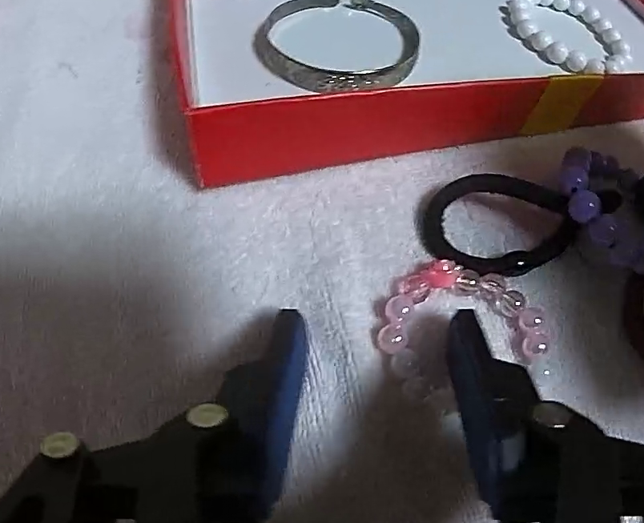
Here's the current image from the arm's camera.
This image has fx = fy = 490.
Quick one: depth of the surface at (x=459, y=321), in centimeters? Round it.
around 12 cm
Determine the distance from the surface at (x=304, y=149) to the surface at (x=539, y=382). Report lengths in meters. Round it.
around 0.10 m
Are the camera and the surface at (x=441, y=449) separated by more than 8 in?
no
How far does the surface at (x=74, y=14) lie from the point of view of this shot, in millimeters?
around 204 mm
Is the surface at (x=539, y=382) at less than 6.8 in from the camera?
yes
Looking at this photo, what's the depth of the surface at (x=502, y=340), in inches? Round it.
around 5 in
